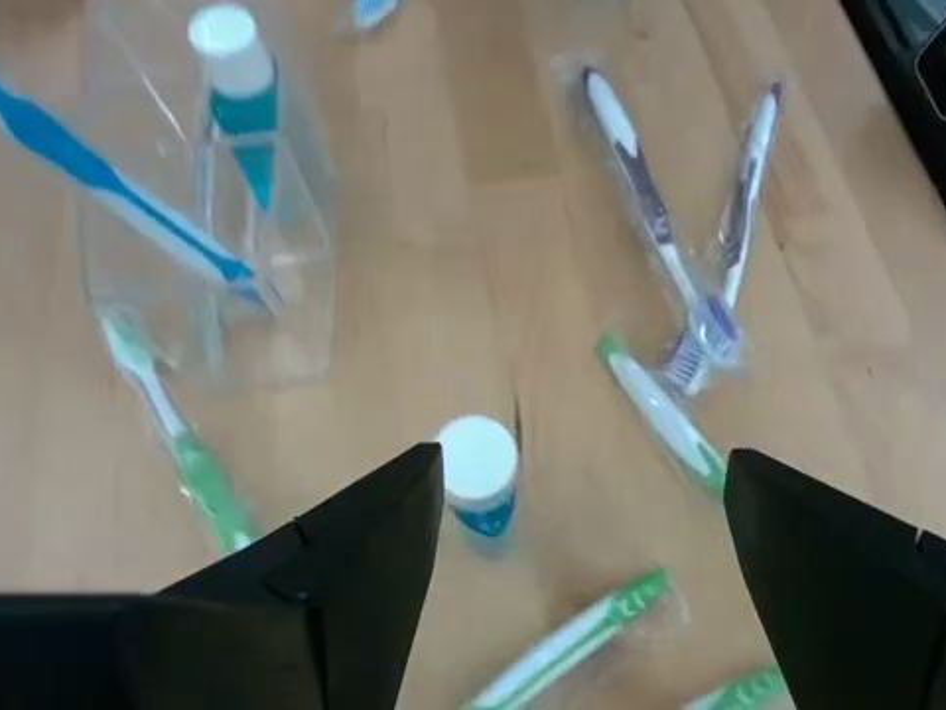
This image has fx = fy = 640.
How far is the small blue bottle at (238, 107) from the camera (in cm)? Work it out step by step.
Real size ≈ 2.4 cm
Opposite edges: (211, 116), (277, 96)
Apparent size = √((277 - 211)² + (116 - 96)²) = 69 px
Depth = focal length · real size / apparent size = 640 · 2.4 / 69 = 22.3 cm
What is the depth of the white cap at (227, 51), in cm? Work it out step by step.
Real size ≈ 2.1 cm
Opposite edges: (203, 64), (259, 36)
Apparent size = √((259 - 203)² + (64 - 36)²) = 63 px
Depth = focal length · real size / apparent size = 640 · 2.1 / 63 = 21.3 cm
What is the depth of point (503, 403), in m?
0.27
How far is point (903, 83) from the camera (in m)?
0.34
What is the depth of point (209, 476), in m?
0.25
